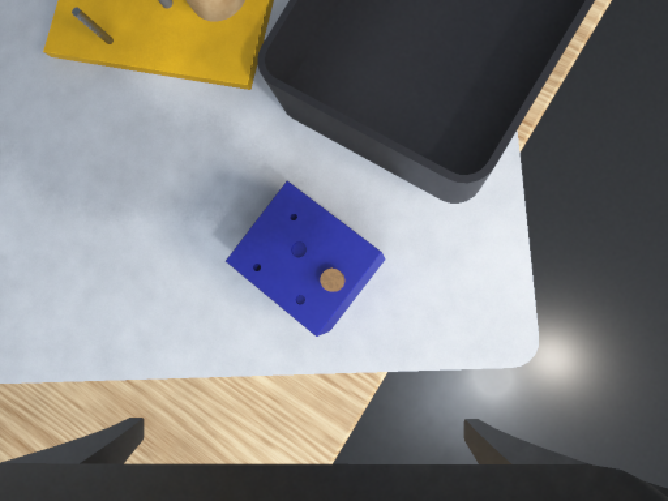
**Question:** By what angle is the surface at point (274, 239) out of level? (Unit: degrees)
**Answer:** 0 degrees

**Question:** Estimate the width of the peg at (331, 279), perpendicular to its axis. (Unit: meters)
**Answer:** 0.012 meters

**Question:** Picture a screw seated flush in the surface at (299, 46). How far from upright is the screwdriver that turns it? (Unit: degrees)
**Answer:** 90 degrees

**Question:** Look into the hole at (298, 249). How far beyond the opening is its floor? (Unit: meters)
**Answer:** 0.003 meters

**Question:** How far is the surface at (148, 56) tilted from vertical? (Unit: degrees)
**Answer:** 90 degrees

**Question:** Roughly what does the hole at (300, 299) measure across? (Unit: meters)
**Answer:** 0.005 meters

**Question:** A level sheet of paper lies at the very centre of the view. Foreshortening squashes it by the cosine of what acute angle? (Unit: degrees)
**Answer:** 11 degrees

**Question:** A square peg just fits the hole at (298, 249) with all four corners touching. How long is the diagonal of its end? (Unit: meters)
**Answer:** 0.009 meters

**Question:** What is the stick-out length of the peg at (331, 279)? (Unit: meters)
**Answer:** 0.007 meters

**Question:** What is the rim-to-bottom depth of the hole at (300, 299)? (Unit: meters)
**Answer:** 0.003 meters

